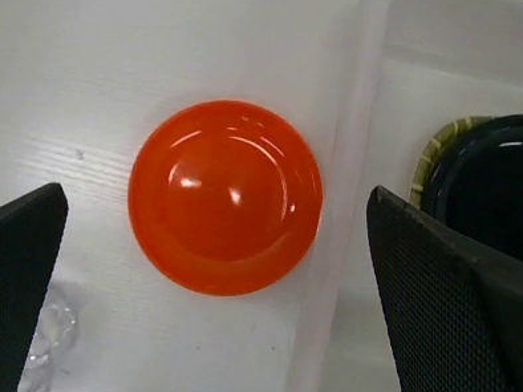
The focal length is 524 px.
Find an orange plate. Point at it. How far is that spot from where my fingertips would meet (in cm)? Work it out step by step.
Where the fingertips would meet: pixel (212, 194), depth ≈ 14.9 cm
Orange plate: pixel (225, 196), depth ≈ 41.8 cm
Ahead = object depth - fingertip depth = 41.8 - 14.9 = 26.9 cm
Right of the fingertips ≈ -0.1 cm
Down from the fingertips ≈ 3.1 cm
Distance = sqrt(ahead^2 + right^2 + down^2) = sqrt(26.9^2 + (-0.1)^2 + 3.1^2) = 27.1 cm
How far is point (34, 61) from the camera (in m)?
0.426
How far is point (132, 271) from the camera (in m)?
0.415
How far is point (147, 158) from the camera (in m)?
0.410
